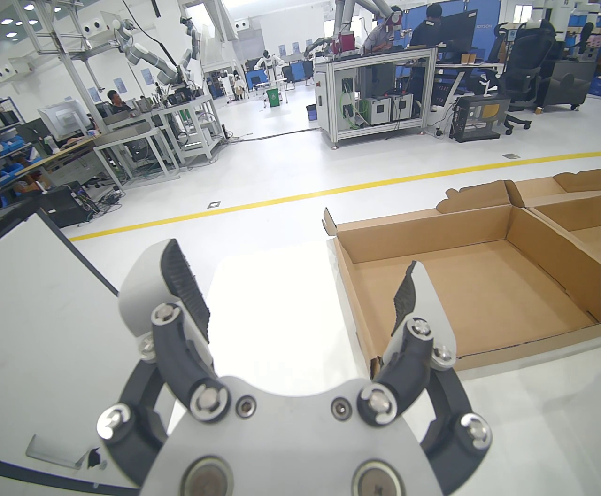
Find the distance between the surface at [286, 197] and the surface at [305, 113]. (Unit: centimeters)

That's roughly 329.1 centimeters.

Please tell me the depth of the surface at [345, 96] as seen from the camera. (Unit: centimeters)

267.8 centimeters, roughly.

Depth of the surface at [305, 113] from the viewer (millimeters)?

Roughly 4496 millimeters from the viewpoint.

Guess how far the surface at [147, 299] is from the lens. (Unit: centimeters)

8.6 centimeters, roughly.

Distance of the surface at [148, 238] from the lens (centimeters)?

That's 203.7 centimeters.

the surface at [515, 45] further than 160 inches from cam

No

